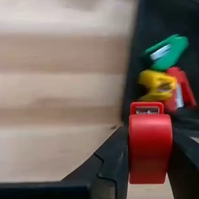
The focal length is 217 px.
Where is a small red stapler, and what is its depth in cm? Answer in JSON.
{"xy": [149, 152], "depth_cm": 8.6}
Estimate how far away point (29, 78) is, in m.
0.166
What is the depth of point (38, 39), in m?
0.170
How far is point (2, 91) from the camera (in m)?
0.160
